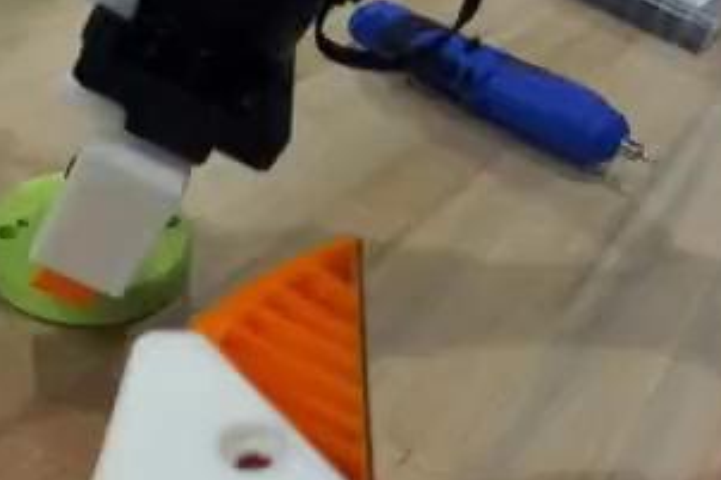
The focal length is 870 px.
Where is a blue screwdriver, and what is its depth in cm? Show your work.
Location: (519, 96)
Edges: (355, 14), (643, 158)
Size in the image = sqrt((643 - 355)**2 + (158 - 14)**2) = 322 px
Real size ~ 22.0 cm
Depth = focal length * real size / size in the image = 870 * 22.0 / 322 = 59.4 cm
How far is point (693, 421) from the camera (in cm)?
40.8
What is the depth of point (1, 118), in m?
0.47
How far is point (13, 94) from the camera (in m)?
0.49
